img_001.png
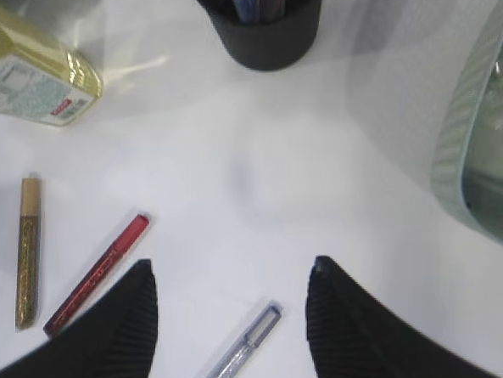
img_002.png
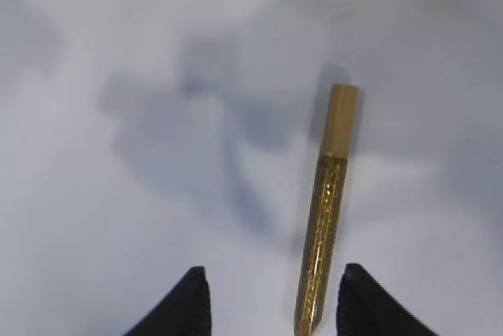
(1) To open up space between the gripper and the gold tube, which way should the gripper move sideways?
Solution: left
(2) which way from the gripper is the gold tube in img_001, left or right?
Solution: left
